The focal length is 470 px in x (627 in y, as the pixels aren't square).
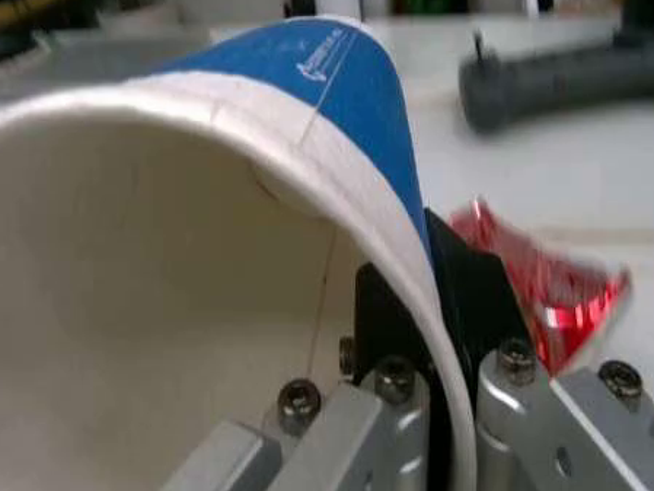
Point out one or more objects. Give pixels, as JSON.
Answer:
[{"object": "cup", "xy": [198, 268]}]

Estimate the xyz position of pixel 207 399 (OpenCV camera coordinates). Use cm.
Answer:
(-4.0, 3.9, 16.6)

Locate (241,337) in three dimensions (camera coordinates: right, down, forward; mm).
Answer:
(-30, 24, 171)

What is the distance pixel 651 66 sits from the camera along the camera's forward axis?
1.263 feet

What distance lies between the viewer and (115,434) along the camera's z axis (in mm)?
154

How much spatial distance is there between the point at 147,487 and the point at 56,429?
30 millimetres

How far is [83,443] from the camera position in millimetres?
149

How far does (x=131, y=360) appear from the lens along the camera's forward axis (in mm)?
158

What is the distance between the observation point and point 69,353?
145mm

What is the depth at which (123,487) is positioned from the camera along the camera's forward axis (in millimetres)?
152

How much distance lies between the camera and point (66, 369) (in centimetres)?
14.5

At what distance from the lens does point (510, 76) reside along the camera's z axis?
15.83 inches
